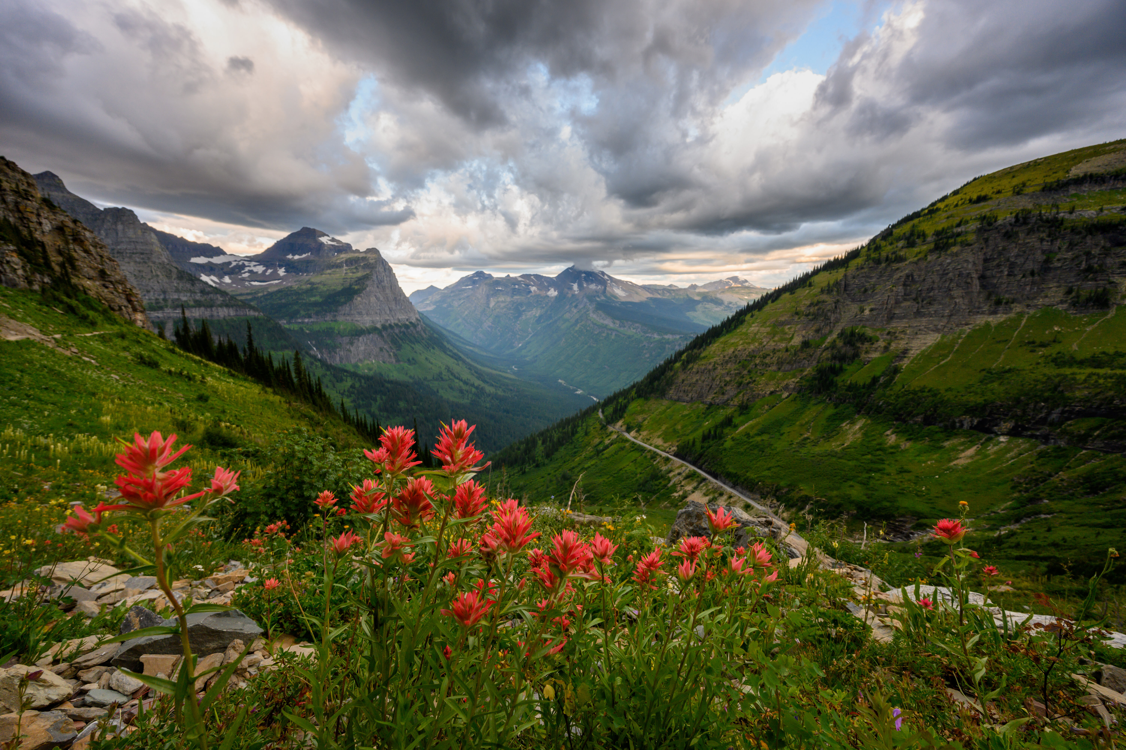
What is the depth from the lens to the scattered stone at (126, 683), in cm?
432.8
